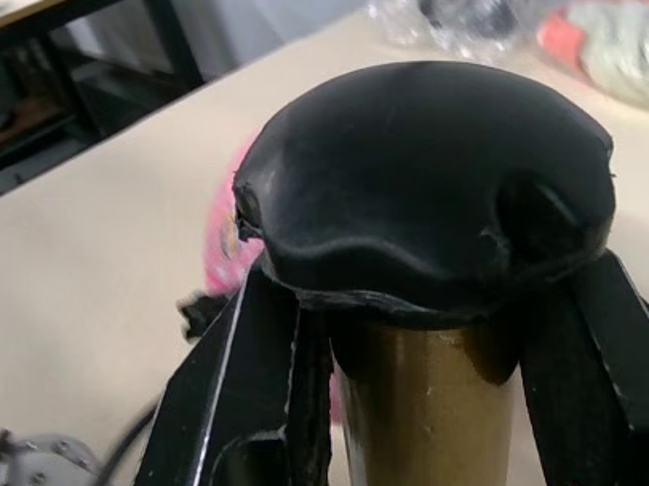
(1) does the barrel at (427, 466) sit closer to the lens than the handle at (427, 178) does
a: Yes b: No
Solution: b
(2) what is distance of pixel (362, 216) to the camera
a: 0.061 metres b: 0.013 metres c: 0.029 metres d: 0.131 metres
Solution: a
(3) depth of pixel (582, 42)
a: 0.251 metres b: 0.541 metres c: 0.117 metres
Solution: b
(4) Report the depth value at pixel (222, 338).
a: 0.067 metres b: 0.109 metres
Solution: a
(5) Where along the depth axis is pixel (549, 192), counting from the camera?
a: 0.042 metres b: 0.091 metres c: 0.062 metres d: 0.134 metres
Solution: c
